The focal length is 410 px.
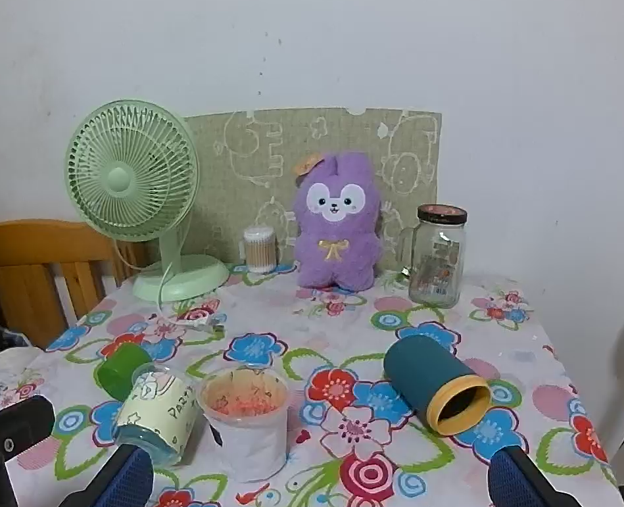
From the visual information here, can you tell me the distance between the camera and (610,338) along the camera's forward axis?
0.680 metres

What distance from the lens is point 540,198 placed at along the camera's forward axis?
63.9cm

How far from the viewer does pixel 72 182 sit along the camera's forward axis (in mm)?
549

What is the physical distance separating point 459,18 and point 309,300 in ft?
1.773

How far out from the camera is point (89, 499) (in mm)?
72

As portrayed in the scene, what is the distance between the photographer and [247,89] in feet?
2.210

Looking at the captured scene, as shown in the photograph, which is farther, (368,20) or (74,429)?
(368,20)

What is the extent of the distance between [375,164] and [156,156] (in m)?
0.354

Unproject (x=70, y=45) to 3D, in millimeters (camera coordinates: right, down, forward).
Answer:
(-508, -480, 679)

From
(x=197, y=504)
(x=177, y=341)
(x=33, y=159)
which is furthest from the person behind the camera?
(x=33, y=159)

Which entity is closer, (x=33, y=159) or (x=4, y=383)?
(x=4, y=383)

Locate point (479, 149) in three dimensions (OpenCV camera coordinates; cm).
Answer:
(28.0, -18.8, 63.9)

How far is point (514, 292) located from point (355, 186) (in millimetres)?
322

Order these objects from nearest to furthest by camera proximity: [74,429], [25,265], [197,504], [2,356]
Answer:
[197,504], [74,429], [2,356], [25,265]

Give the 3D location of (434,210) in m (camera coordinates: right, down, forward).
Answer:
(0.173, -0.065, 0.560)

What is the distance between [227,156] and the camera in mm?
720

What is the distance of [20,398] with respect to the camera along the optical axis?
39.1 cm

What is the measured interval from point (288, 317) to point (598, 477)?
0.438 meters

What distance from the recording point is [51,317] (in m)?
0.885

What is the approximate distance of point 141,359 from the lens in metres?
0.406

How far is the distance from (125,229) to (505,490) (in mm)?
594

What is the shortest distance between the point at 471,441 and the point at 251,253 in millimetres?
502
